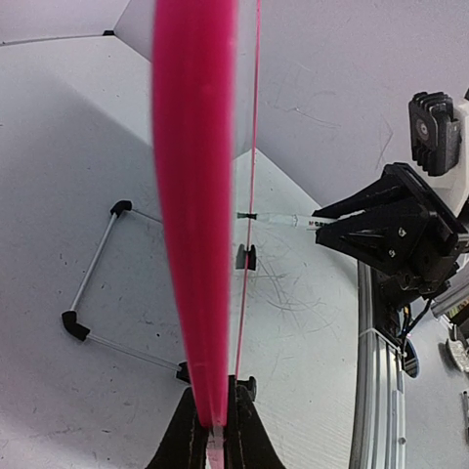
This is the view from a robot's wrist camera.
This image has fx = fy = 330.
To push the marker seen at x=312, y=224 off the nearer of the photo's left and right edges, which side of it do I poke, left or right?
left
If the arm picks up the marker seen at x=312, y=224 and sets it down on the pink strip seen at x=199, y=282, is its sideways motion in the image rightward?
no
